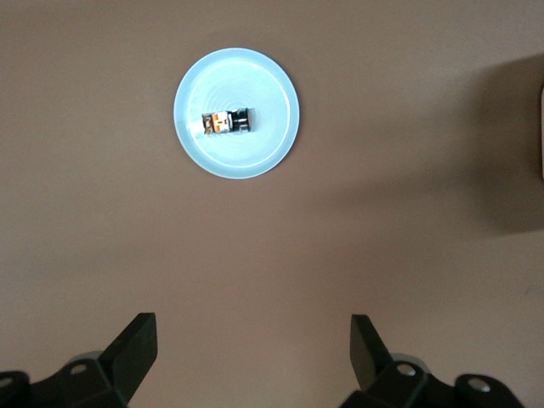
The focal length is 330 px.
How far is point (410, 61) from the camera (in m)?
0.464
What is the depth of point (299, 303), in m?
0.566
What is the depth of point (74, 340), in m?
0.614
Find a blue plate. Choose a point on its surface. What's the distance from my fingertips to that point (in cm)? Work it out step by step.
Where the fingertips would meet: pixel (254, 332), depth ~ 16.4 cm
Blue plate: pixel (233, 78), depth ~ 47.6 cm
Ahead = object depth - fingertip depth = 47.6 - 16.4 = 31.2 cm
Right of the fingertips ~ -5.0 cm
Down from the fingertips ~ -24.9 cm
Distance = sqrt(ahead**2 + right**2 + down**2) = sqrt(31.2**2 + (-5.0)**2 + (-24.9)**2) = 40.2 cm
